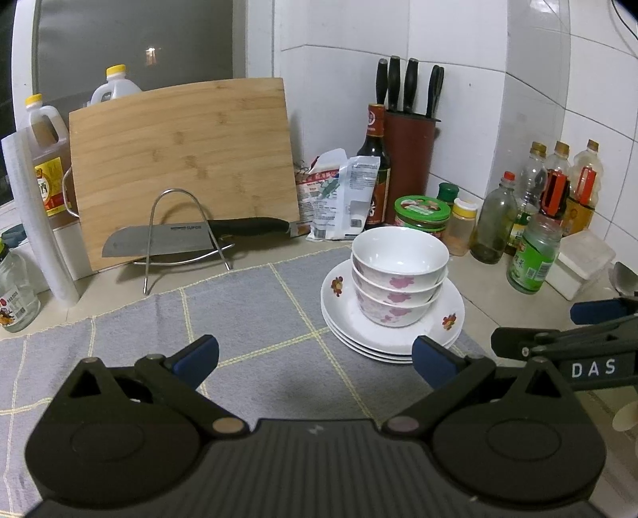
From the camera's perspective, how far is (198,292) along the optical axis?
41.4 centimetres

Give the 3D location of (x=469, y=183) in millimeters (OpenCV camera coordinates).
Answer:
(295, -162, 502)

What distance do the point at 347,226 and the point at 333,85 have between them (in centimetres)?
28.2

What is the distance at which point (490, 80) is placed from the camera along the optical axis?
1.235ft

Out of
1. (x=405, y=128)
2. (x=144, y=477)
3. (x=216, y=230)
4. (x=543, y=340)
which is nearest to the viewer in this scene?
(x=144, y=477)

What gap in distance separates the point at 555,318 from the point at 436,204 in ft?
0.98

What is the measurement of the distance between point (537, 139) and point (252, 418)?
2.261 ft

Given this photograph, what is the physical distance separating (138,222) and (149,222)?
0.056ft

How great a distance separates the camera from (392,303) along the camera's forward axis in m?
0.30

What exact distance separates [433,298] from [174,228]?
357 mm

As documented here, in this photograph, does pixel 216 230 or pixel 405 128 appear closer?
pixel 216 230

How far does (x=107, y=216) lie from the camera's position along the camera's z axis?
0.35m

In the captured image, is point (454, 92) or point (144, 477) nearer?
point (144, 477)

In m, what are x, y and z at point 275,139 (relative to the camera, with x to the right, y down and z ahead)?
(-0.066, -0.206, 0.443)

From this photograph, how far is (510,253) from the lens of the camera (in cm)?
51.2

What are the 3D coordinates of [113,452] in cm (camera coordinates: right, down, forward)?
(-4.0, 3.7, 4.0)

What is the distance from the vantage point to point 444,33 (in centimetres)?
40.8

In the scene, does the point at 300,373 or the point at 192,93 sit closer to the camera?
the point at 300,373

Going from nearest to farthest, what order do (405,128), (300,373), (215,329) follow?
(300,373) < (215,329) < (405,128)

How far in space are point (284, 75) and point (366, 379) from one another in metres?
0.56

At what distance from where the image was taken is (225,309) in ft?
1.27

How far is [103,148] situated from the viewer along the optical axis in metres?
0.32

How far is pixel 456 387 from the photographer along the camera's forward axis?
7.3 centimetres
